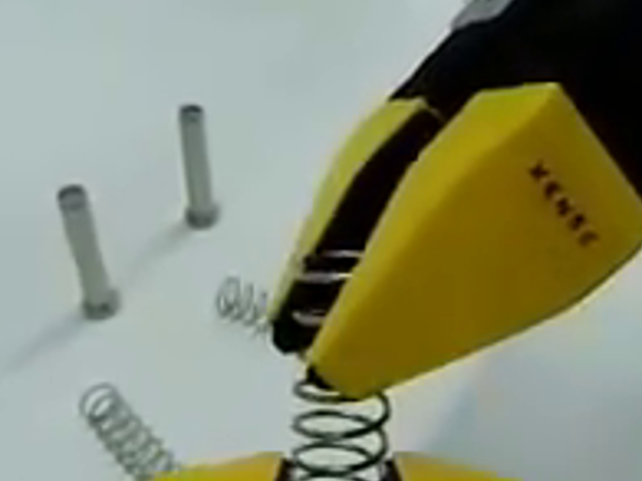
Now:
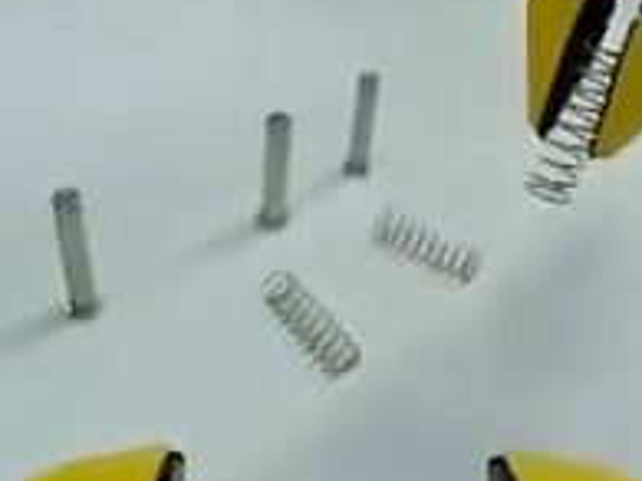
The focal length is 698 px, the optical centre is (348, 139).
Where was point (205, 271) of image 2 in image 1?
[24, 383]
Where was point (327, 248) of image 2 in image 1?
[161, 336]
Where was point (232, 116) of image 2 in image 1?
[63, 169]
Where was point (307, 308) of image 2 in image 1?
[133, 428]
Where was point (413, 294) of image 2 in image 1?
[267, 381]
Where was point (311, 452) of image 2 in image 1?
out of view
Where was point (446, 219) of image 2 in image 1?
hidden
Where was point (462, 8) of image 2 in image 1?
out of view
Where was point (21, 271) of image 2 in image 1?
out of view
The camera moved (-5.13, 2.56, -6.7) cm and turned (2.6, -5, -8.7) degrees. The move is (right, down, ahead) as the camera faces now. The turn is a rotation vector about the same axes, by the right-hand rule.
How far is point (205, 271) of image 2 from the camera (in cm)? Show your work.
Match in image 1: (24, 383)
Lens distortion: too large to triangulate
Depth ~ 30.6 cm
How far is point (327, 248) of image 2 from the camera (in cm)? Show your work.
Match in image 1: (161, 336)
Lens distortion: too large to triangulate
Depth ~ 33.0 cm
